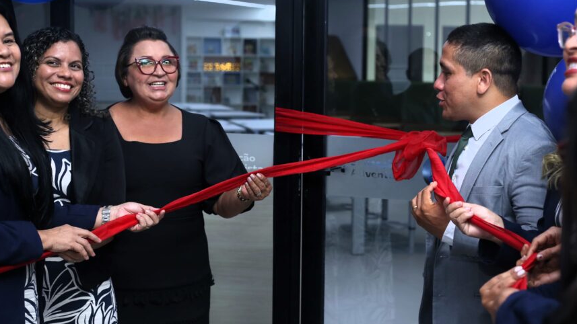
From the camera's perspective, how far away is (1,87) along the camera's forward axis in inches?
88.0

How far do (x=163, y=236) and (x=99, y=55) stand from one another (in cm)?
100

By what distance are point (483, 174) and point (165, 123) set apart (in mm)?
1306

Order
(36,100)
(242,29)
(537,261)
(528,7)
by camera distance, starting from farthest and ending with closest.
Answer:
(242,29) → (36,100) → (528,7) → (537,261)

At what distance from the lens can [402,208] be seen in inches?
137

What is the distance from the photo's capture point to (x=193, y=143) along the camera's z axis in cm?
295

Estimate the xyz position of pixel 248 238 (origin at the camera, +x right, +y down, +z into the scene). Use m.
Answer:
(-0.19, 0.37, 3.52)

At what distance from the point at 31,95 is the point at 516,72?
157cm

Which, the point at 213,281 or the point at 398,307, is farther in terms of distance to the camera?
the point at 398,307

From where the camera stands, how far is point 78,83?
2678 mm

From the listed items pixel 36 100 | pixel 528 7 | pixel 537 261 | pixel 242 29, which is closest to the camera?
pixel 537 261

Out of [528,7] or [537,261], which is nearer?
[537,261]

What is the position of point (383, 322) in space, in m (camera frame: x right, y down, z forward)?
(0.47, 0.80, 3.65)

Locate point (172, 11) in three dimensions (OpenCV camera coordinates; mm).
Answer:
(-538, -699, 3420)

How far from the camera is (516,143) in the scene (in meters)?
2.25

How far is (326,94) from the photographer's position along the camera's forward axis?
340cm

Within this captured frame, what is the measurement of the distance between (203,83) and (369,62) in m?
0.79

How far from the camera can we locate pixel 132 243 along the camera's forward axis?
115 inches

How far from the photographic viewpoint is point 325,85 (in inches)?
132

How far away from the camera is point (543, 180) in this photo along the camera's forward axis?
2.18m

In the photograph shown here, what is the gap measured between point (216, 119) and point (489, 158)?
1.44 m

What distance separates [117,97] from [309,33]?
3.01 ft

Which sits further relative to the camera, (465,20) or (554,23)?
(465,20)
